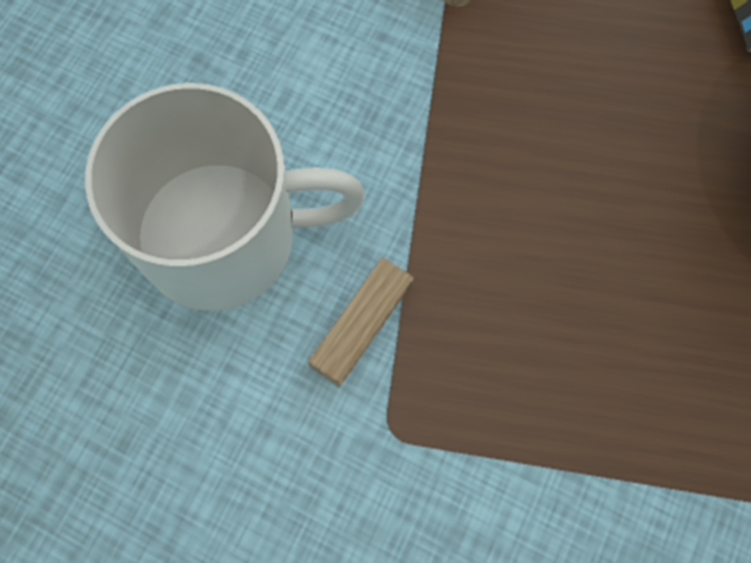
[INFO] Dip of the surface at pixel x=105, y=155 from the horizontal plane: 90 degrees
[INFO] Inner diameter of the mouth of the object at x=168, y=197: 8 cm
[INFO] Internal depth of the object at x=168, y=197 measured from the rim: 8 cm
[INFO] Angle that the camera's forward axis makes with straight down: 16 degrees
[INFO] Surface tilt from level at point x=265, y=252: 90 degrees
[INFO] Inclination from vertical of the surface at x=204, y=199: 90 degrees
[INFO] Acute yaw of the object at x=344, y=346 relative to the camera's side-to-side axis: 56 degrees
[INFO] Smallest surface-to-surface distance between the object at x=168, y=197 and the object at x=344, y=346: 3 cm
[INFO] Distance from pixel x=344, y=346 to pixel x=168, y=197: 13 cm
